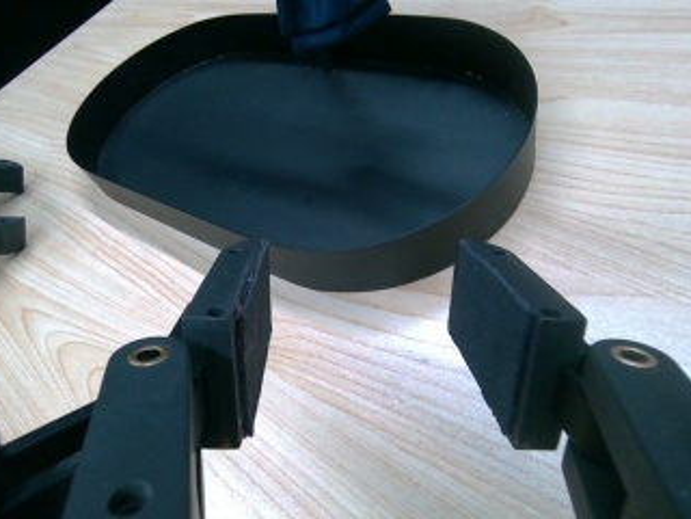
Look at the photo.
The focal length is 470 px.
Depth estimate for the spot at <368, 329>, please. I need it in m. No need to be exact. 0.18 meters, roughly.
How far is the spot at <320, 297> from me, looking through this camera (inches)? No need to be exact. The camera is 8 inches from the spot at <320, 297>.
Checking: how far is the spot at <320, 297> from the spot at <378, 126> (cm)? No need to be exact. Just about 10 centimeters.
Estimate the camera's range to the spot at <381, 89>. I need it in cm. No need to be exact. 27 centimeters from the camera.
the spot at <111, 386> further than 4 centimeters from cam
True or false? true
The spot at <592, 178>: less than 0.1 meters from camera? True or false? false
